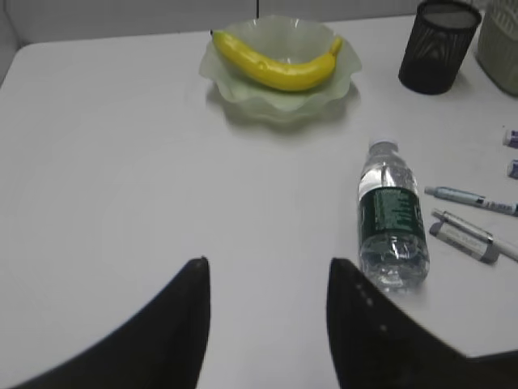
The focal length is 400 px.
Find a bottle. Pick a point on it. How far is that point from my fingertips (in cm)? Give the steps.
Where the fingertips would meet: pixel (268, 296), depth ~ 12.0 cm
Bottle: pixel (392, 219), depth ~ 34.8 cm
Forward = object depth - fingertip depth = 34.8 - 12.0 = 22.8 cm
Right of the fingertips ~ 11.4 cm
Down from the fingertips ~ -0.1 cm
Total distance = sqrt(forward**2 + right**2 + down**2) = sqrt(22.8**2 + 11.4**2 + (-0.1)**2) = 25.5 cm
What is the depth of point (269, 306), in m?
0.365
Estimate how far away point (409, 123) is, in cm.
53.0
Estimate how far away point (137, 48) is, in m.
0.652
